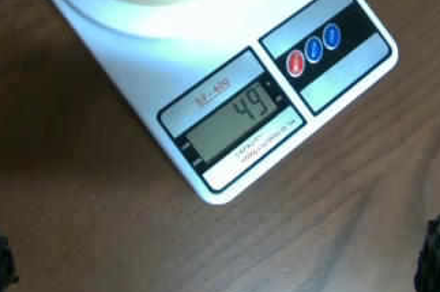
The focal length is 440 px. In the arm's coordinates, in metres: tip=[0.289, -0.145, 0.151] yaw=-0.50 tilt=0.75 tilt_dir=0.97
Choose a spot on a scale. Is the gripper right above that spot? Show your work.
Scale: pixel (149, 46)
Spot straight below the gripper: (189, 239)
Offset right in the image ~ -0.026 m
Offset up in the image ~ 0.102 m
Image right, in the arm's axes = (cos(yaw), sin(yaw)) = (cos(-0.50), sin(-0.50)) = (0.878, -0.479)
Image up, in the arm's axes = (-sin(yaw), cos(yaw)) = (0.479, 0.878)
Move = offset right * image right + offset up * image up = -0.026 * (0.878, -0.479) + 0.102 * (0.479, 0.878) = (0.026, 0.102) m
New position = tip + move = (0.289, -0.145) + (0.026, 0.102) = (0.315, -0.043) m
Length of the move = sqrt(0.026**2 + 0.102**2) = 0.105 m
Lined up (within 0.02 m)? 0.105 >= 0.02, so no
